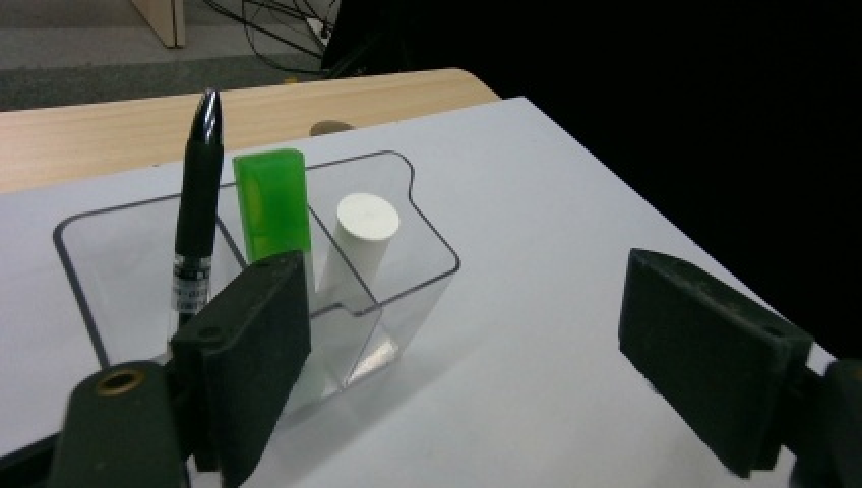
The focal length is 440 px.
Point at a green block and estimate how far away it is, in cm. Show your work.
Pixel: (271, 202)
Endpoints: (241, 208), (306, 203)
Size in the image = sqrt((306 - 241)**2 + (208 - 203)**2) = 65 px
True size ~ 2.2 cm
Distance = focal length * true size / size in the image = 440 * 2.2 / 65 = 14.9 cm
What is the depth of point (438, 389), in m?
0.246
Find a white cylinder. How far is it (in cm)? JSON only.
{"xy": [356, 249], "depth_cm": 18.3}
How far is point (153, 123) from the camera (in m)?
0.332
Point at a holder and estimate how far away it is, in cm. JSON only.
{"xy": [407, 275], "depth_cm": 21.0}
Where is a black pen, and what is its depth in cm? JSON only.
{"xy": [196, 218], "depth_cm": 14.3}
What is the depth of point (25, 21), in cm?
133.4
